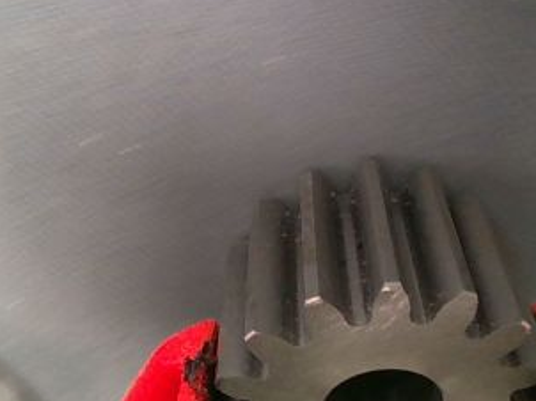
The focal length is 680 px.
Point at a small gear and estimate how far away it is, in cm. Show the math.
Pixel: (382, 348)
Edges: (221, 333), (529, 325)
Size in the image = √((529 - 221)² + (333 - 325)²) = 308 px
Physical size ≈ 3.7 cm
Depth = focal length · physical size / size in the image = 680 · 3.7 / 308 = 8.2 cm
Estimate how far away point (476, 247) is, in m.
0.088
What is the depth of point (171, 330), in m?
0.111
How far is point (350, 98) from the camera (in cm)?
9.2
